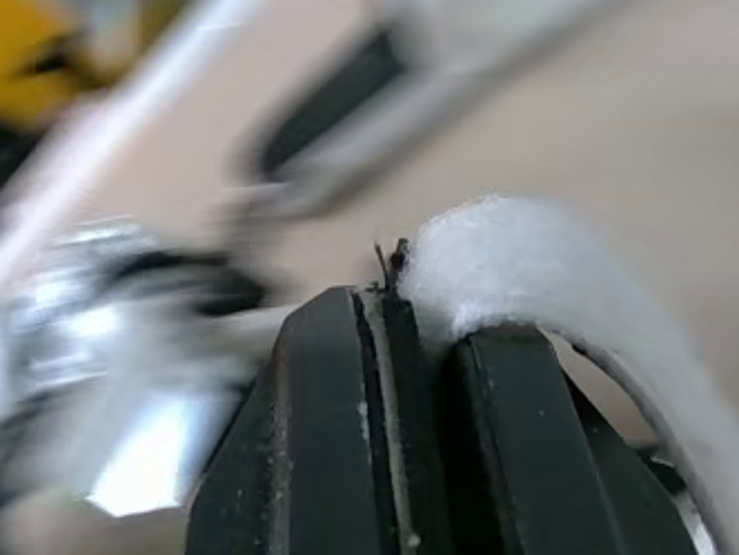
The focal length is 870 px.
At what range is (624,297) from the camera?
91mm

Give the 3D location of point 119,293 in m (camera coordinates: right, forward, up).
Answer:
(-0.071, 0.245, -0.004)

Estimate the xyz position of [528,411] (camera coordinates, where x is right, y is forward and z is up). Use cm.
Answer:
(1.2, 6.8, -1.0)

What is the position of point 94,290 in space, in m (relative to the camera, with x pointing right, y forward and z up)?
(-0.081, 0.252, -0.004)

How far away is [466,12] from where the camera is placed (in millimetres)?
376

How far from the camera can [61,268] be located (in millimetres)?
272

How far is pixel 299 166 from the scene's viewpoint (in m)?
0.411

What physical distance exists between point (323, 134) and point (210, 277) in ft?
0.546

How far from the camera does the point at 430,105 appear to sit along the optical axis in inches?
15.06

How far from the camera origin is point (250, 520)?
6.3 centimetres

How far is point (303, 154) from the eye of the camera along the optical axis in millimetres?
412

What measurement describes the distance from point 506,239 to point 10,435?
277mm

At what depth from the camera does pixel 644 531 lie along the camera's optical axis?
64mm

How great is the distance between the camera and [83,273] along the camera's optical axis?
0.861ft

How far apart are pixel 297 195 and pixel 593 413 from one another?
1.136 ft

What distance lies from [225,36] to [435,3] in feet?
1.000
